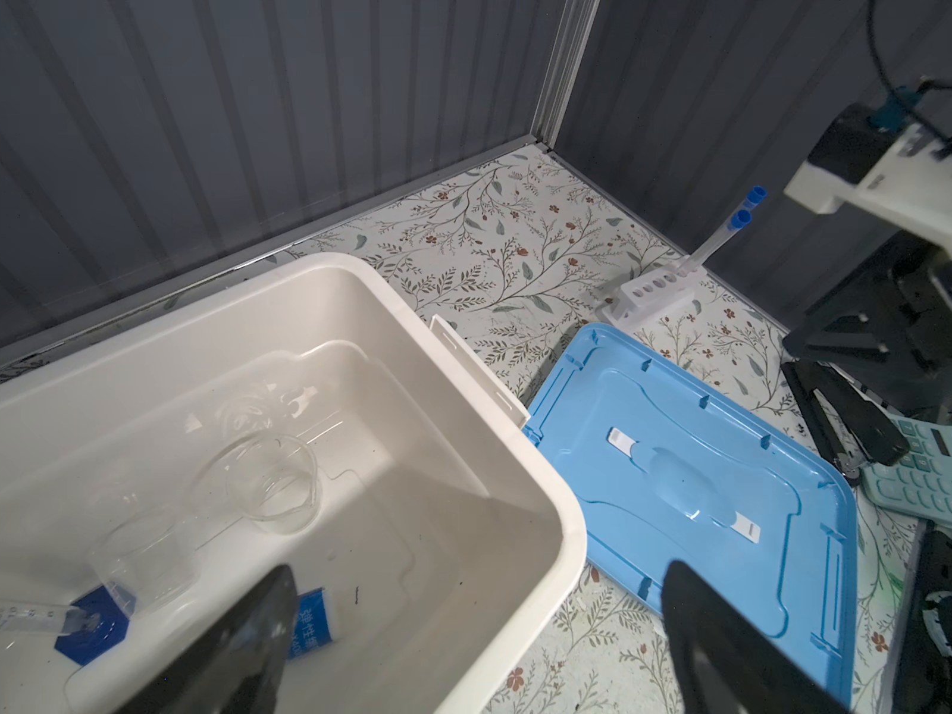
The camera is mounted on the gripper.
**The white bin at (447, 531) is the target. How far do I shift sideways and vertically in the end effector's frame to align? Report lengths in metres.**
left by 0.023 / down by 0.191

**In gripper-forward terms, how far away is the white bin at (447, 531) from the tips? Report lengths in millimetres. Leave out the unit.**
183

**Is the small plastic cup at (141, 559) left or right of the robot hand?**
left

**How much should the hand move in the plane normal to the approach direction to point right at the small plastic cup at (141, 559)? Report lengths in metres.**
left by 0.248 / down by 0.171

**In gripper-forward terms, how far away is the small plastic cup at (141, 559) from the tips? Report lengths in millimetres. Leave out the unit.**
145

